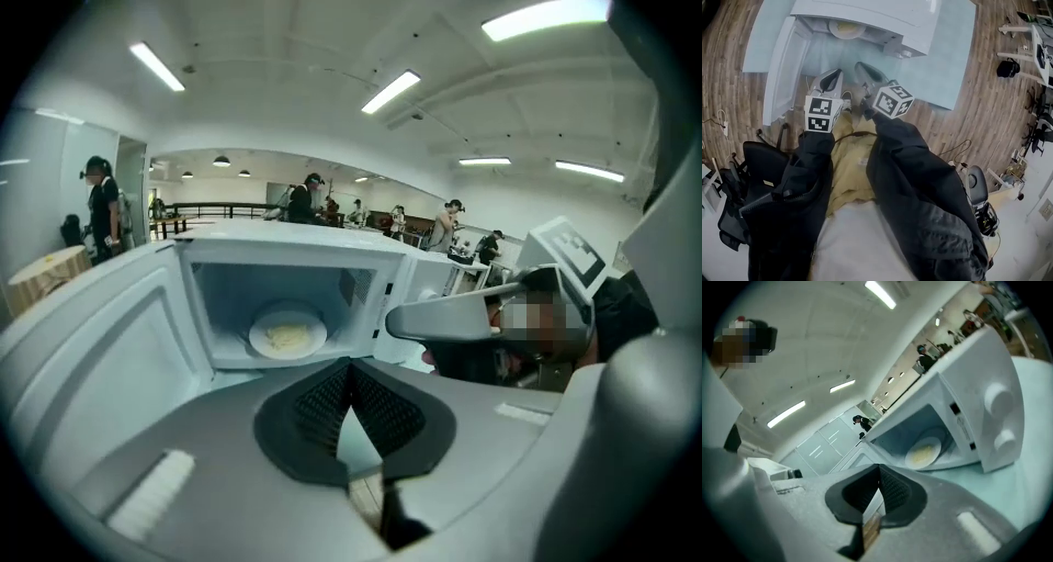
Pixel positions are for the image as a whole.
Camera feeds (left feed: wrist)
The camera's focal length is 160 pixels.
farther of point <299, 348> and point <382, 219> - Point <382, 219>.
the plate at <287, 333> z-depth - 0.3 m.
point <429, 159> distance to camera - 3.8 m.
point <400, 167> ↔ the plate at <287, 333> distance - 4.7 m.
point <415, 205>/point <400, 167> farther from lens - Point <415, 205>.
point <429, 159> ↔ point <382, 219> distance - 2.2 m.
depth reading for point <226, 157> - 3.0 m.
